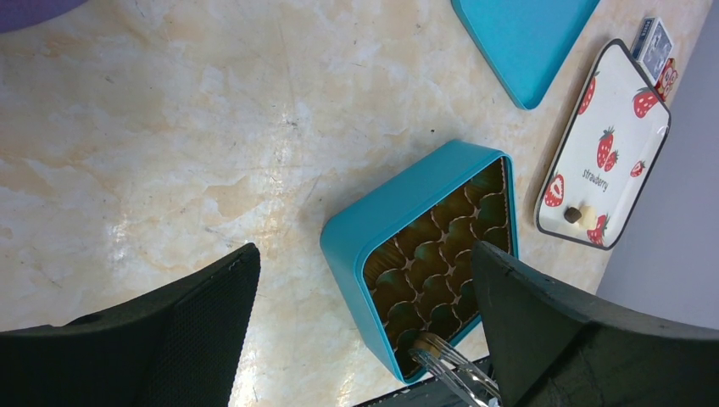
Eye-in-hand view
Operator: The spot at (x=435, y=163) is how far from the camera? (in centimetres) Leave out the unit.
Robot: 33.5
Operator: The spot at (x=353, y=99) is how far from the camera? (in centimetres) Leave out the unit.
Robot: 28.9
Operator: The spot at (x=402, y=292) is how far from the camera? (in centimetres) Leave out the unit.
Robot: 33.4
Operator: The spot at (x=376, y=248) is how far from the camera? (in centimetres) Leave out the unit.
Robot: 27.4
